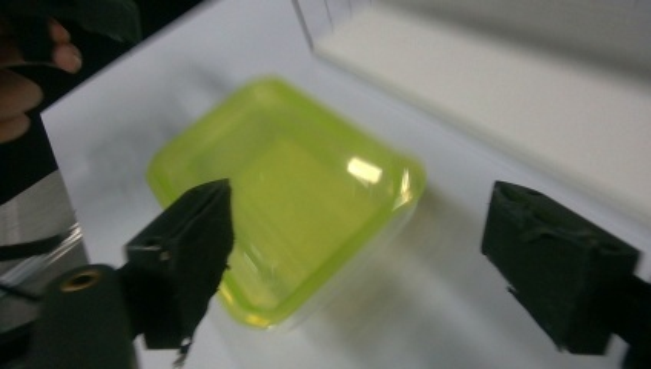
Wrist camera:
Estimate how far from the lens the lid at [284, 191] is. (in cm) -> 23.8
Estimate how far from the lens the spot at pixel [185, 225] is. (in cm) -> 7.1
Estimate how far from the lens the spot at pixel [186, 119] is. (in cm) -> 31.8
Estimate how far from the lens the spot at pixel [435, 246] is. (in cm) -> 18.7
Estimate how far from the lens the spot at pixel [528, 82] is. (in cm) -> 21.2
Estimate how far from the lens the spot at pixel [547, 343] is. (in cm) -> 14.9
